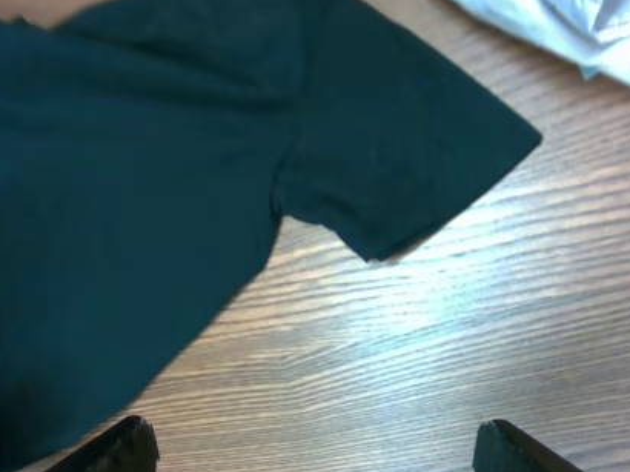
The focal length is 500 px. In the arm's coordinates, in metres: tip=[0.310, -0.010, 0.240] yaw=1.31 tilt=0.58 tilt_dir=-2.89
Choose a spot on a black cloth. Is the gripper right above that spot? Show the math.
Black cloth: at (108, 143)
Going straight down, the gripper lands at: (430, 338)
Error right in the image ~ -0.269 m
Error up in the image ~ 0.158 m
Image right, in the arm's axes = (cos(yaw), sin(yaw)) = (cos(1.31), sin(1.31)) = (0.258, 0.966)
Image up, in the arm's axes = (-sin(yaw), cos(yaw)) = (-0.966, 0.258)
Move = error right * image right + error up * image up = -0.269 * (0.258, 0.966) + 0.158 * (-0.966, 0.258) = (-0.222, -0.219) m
Target = tip + move = (0.310, -0.010) + (-0.222, -0.219) = (0.088, -0.229) m
Distance to move = sqrt((-0.222)**2 + (-0.219)**2) = 0.312 m
Lined up (within 0.02 m)? 0.312 >= 0.02, so no
